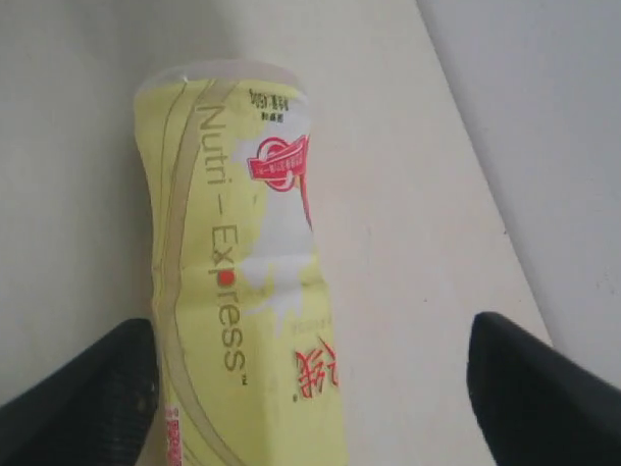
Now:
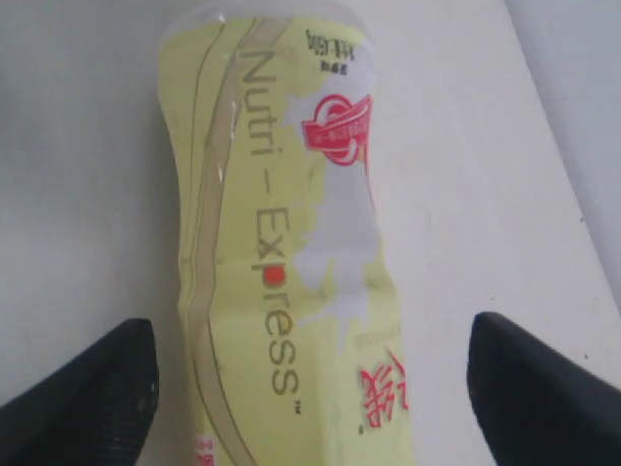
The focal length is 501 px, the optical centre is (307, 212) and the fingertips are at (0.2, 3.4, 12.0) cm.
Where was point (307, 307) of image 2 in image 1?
[251, 302]
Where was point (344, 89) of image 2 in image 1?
[280, 133]
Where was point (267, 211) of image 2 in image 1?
[220, 228]
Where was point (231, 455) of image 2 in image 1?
[193, 419]
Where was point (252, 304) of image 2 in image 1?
[208, 300]
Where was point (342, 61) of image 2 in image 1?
[278, 112]
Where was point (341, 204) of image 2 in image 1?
[279, 221]
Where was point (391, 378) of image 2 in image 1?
[321, 359]
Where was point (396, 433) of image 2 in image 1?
[325, 403]
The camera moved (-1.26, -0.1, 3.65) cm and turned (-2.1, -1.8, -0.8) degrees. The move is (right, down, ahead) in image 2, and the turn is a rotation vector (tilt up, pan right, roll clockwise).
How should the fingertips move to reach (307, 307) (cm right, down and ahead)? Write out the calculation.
Same point in image 1: (251, 302)
Lens distortion: small
Corrected for the turn = (251, 302) rotated by (2.1, 1.8, 0.8) degrees = (266, 282)
Parallax in x = 266 − 307 = -41 px
Pixels from centre = 266 − 307 = -41 px
Depth = (focal length × move right − pixels from centre × move ahead) / parallax = (501 × (-1.26) − (-41) × 3.65) / (-41) = (-631.26 − (-149.65)) / (-41) = -481.61 / (-41) = 11.7 cm
Right of the camera = (x − centre x) × depth / focal length = (307 − 307) × 11.7 / 501 = 0.0 cm
Down from the camera = (y − centre y) × depth / focal length = (307 − 212) × 11.7 / 501 = 2.2 cm
Offset = (right, down, depth) − fingertips = (0.0, 2.2, 11.7) − (0.2, 3.4, 12.0) = (-0.2, -1.2, -0.3) cm
Would the fingertips close on that exact spot? maybe
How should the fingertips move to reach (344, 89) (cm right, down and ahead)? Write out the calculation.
Same point in image 1: (280, 133)
Lens distortion: small
Corrected for the turn = (280, 133) rotated by (2.1, 1.8, 0.8) degrees = (297, 114)
Parallax in x = 297 − 344 = -47 px
Pixels from centre = 297 − 307 = -10 px
Depth = (focal length × move right − pixels from centre × move ahead) / parallax = (501 × (-1.26) − (-10) × 3.65) / (-47) = (-631.26 − (-36.5)) / (-47) = -594.76 / (-47) = 12.7 cm
Right of the camera = (x − centre x) × depth / focal length = (344 − 307) × 12.7 / 501 = 0.9 cm
Down from the camera = (y − centre y) × depth / focal length = (89 − 212) × 12.7 / 501 = -3.1 cm
Offset = (right, down, depth) − fingertips = (0.9, -3.1, 12.7) − (0.2, 3.4, 12.0) = (0.7, -6.5, 0.7) cm
Would the fingertips close on that exact spot? no
